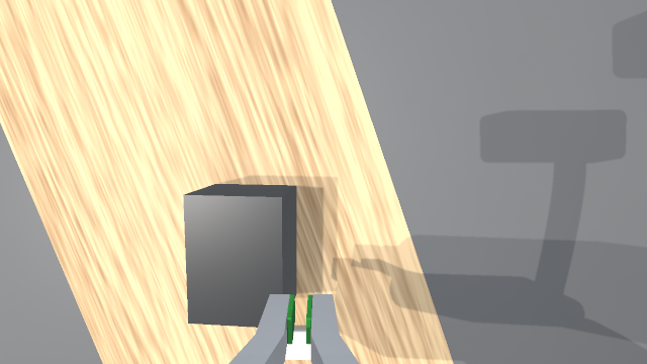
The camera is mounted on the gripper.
how much farther pixel (486, 305) is than the block at pixel (239, 251):
3.6 cm
direct distance pixel (408, 1)–the block at pixel (239, 251):
16.4 cm
camera depth of pixel (408, 1):
21.1 cm
